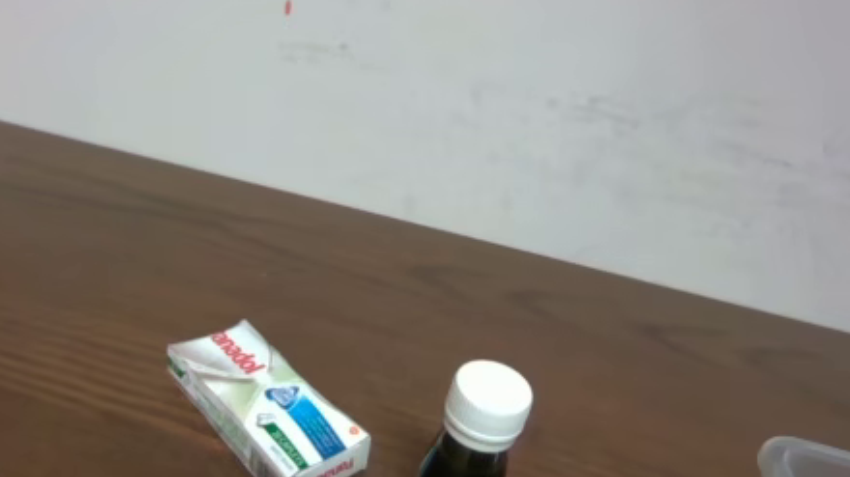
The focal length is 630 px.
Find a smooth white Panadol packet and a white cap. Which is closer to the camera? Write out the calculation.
Smooth white Panadol packet: pixel (294, 439), depth ≈ 29.5 cm
White cap: pixel (491, 391), depth ≈ 22.3 cm
Depths: 22.3 < 29.5
Answer: white cap
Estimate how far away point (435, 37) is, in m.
0.528
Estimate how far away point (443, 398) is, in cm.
39.5
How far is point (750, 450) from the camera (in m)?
0.411
